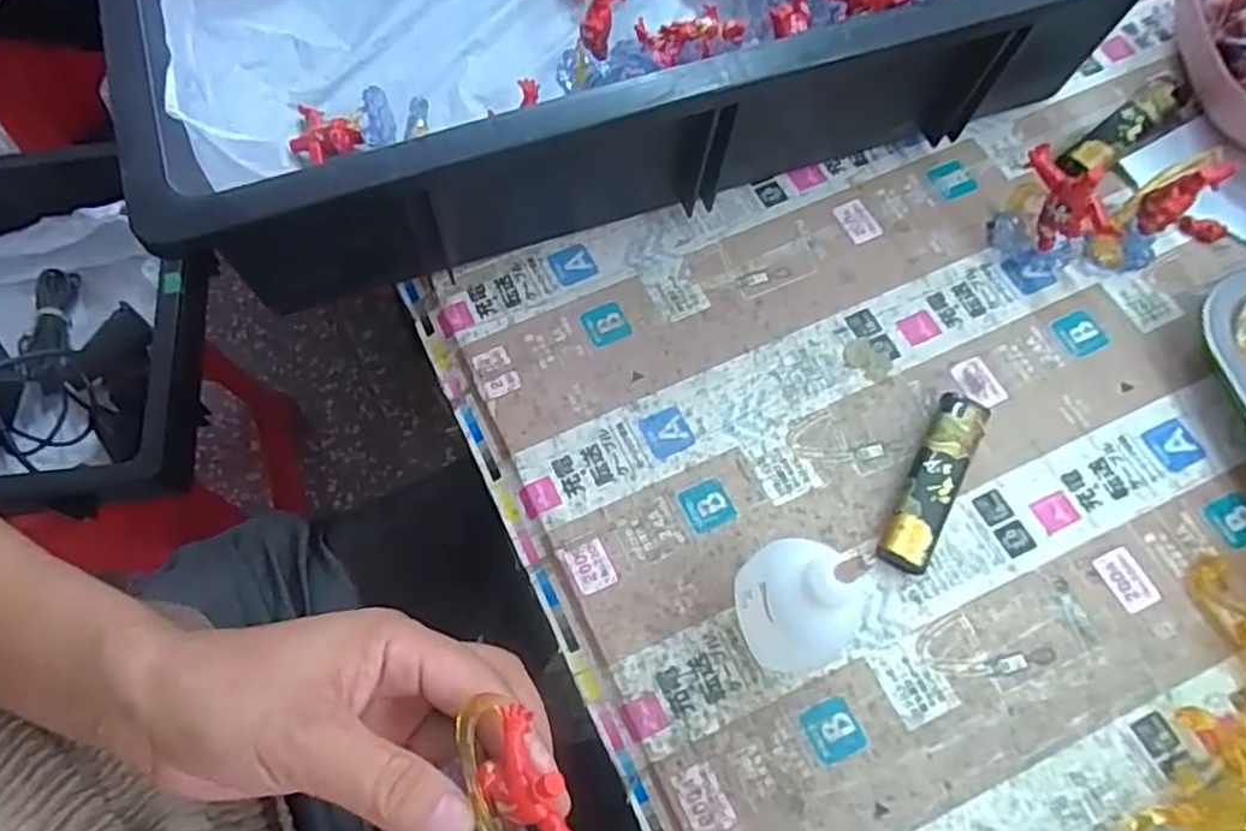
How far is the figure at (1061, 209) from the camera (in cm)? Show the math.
Edges: (1036, 146), (1035, 292)
Real span ~ 6.6 cm
Span in the image = sqrt((1036 - 1035)**2 + (292 - 146)**2) = 146 px
Focal length ~ 760 px
Distance from the camera = focal length * real span / span in the image = 760 * 6.6 / 146 = 34.4 cm
